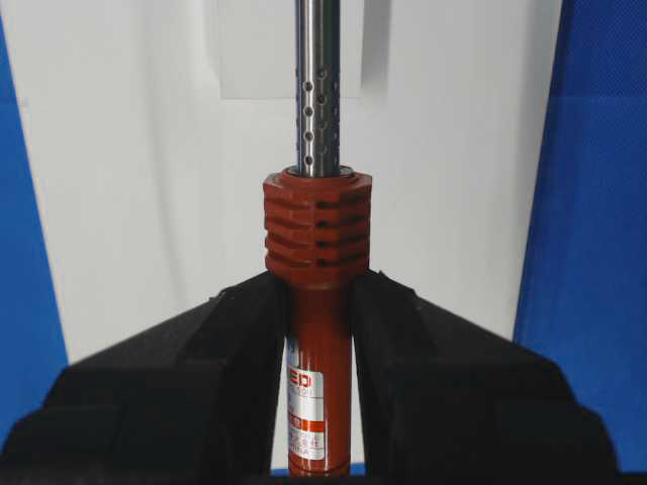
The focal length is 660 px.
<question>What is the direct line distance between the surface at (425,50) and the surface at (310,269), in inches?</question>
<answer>around 6.3in</answer>
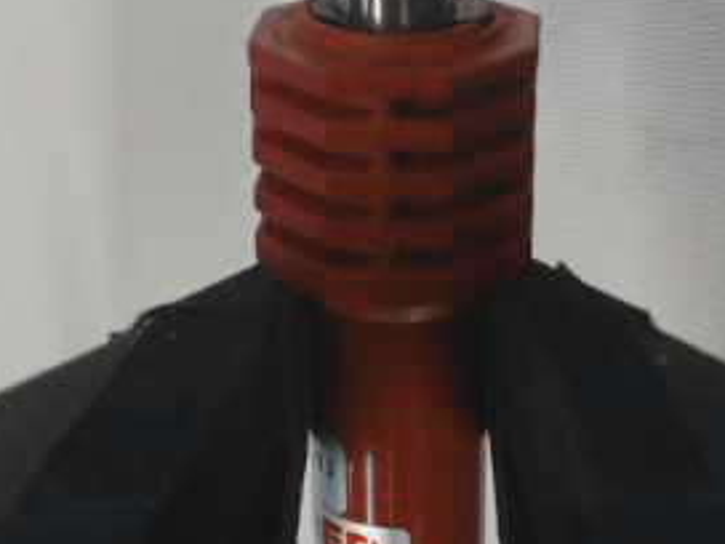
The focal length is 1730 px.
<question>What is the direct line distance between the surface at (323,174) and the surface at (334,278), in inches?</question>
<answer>around 0.4in</answer>
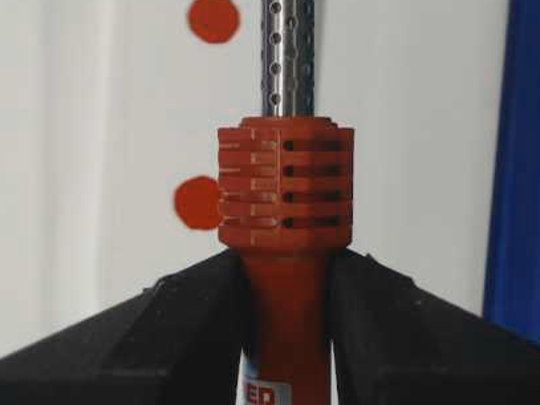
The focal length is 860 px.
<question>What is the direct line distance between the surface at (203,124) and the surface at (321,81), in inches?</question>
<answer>around 1.8in</answer>
